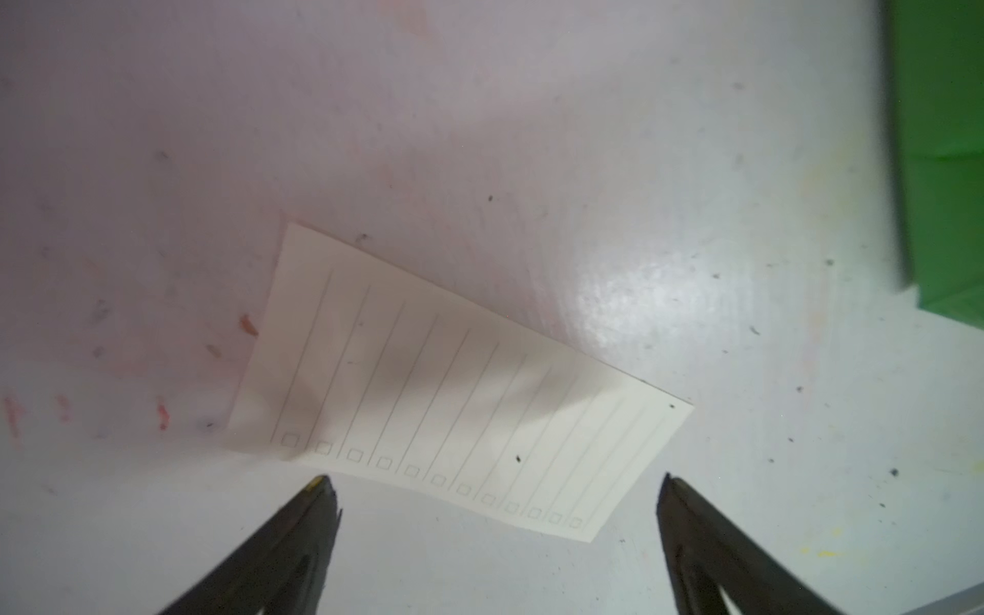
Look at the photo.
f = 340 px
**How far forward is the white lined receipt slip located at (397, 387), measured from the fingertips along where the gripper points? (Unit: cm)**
Approximately 2.2 cm.

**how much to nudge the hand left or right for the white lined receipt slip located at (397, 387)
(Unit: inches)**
1.2 in left, more or less.

